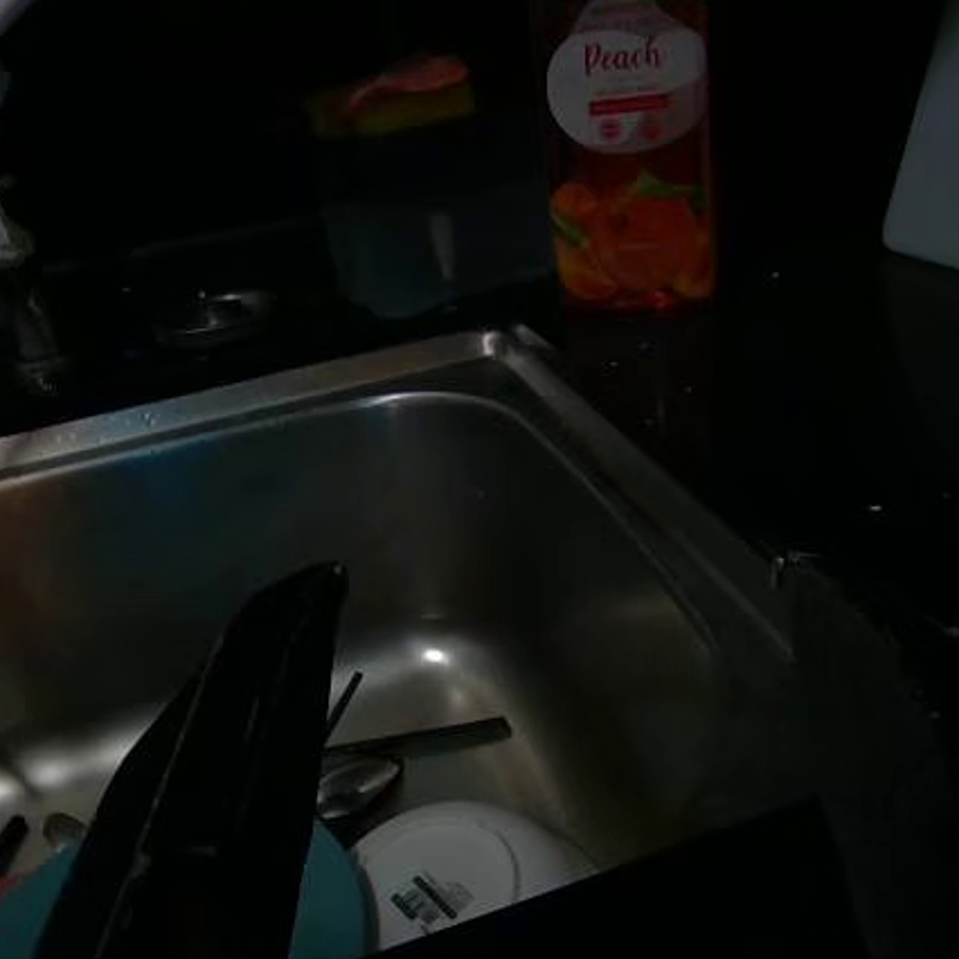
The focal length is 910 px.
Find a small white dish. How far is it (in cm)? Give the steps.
Pixel: (437, 861)
Edge pixels: (373, 888), (544, 831)
Apparent span = √((544 − 373)² + (888 − 831)²) = 180 px
Actual span ≈ 8.2 cm
Distance from the camera = focal length × actual span ÷ apparent span = 910 × 8.2 ÷ 180 = 41.5 cm
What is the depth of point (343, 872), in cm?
41.0
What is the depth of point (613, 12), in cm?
43.1
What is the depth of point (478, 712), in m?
0.547
